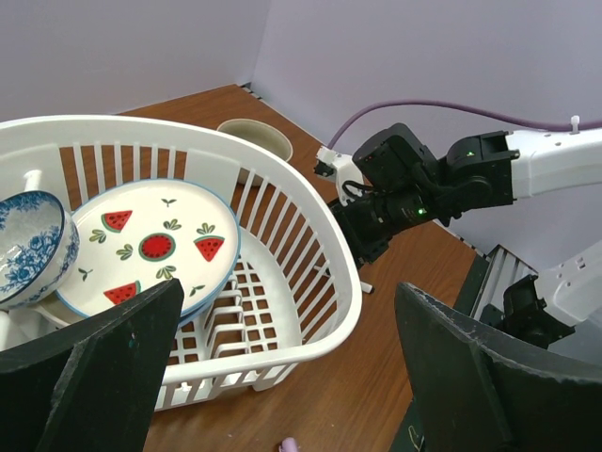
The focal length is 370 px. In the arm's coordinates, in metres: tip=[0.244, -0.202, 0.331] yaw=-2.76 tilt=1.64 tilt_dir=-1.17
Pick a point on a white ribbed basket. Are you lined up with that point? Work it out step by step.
White ribbed basket: at (289, 305)
Where the gripper would land, going straight down: below the picture
Gap right in the picture ≈ 0.077 m
Gap up in the picture ≈ 0.197 m
Picture right, in the arm's axes = (cos(yaw), sin(yaw)) = (cos(-2.76), sin(-2.76)) = (-0.928, -0.372)
Picture up, in the arm's axes = (-sin(yaw), cos(yaw)) = (0.372, -0.928)
Move = gap right · picture right + gap up · picture up = 0.077 · (-0.928, -0.372) + 0.197 · (0.372, -0.928) = (0.002, -0.211) m
New position = tip + move = (0.244, -0.202) + (0.002, -0.211) = (0.246, -0.413) m
Length of the move = √(0.002² + (-0.211)²) = 0.211 m
Lined up (within 0.02 m)? 0.211 ≥ 0.02, so no
